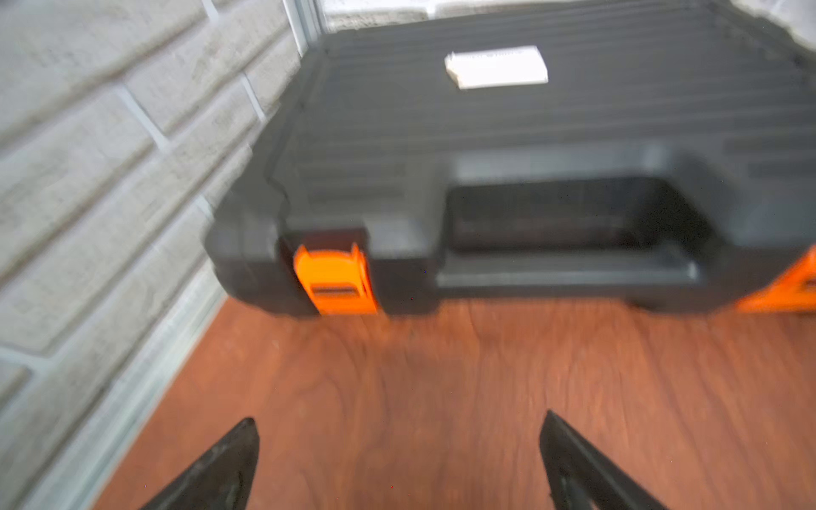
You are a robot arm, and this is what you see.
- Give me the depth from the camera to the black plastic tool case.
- Depth: 13.9 centimetres.
